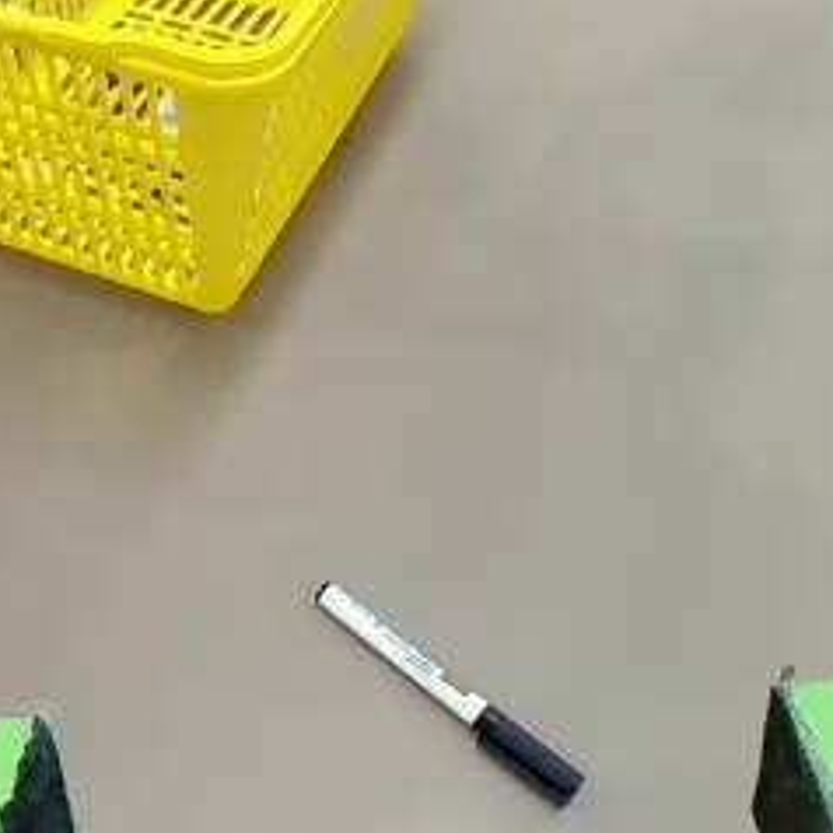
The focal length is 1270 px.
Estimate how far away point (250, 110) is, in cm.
49.8
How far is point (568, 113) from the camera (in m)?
0.767
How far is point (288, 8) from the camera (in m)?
0.806
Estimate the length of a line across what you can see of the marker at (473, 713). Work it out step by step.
Physical size ≈ 13.7 cm
Endpoints: (319, 590), (573, 793)
Apparent size = sqrt((573 - 319)^2 + (793 - 590)^2) = 325 px
